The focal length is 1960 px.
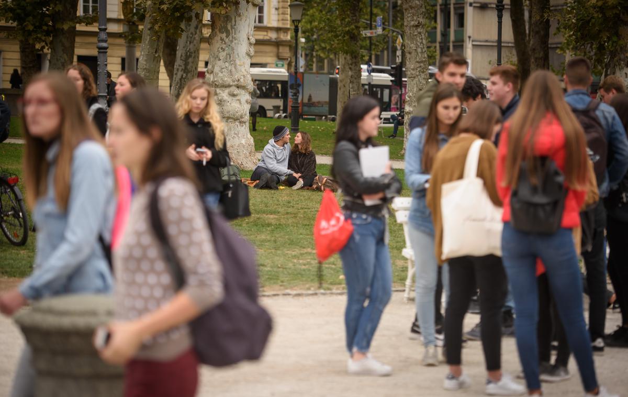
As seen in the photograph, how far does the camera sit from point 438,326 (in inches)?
584

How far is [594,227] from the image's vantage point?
13.7 meters

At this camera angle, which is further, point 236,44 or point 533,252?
point 236,44

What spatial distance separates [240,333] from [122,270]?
445mm

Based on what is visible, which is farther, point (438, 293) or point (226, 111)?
point (226, 111)

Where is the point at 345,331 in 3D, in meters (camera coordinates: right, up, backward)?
(0.22, -0.93, -13.71)

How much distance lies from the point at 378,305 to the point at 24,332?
5.45m

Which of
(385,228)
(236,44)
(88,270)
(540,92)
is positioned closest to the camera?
(88,270)

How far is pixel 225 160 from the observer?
16.3 meters

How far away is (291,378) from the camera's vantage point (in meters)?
12.3

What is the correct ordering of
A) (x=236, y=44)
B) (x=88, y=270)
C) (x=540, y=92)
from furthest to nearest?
(x=236, y=44), (x=540, y=92), (x=88, y=270)

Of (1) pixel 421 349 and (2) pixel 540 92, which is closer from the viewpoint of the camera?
(2) pixel 540 92

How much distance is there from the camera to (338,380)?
1228 centimetres

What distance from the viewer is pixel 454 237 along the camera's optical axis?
11.5 m

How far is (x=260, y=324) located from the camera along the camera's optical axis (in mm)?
6648

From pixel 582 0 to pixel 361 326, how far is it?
34.2 meters

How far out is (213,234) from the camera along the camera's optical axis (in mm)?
6477

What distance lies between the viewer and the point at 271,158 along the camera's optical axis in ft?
119

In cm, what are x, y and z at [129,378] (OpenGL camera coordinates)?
(-61, -59, -646)

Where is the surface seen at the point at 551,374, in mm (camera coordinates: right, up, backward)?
(1505, -1117, -12445)

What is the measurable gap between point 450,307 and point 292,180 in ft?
80.5

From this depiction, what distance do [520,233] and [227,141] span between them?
31036 millimetres

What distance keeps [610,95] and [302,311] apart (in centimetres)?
312
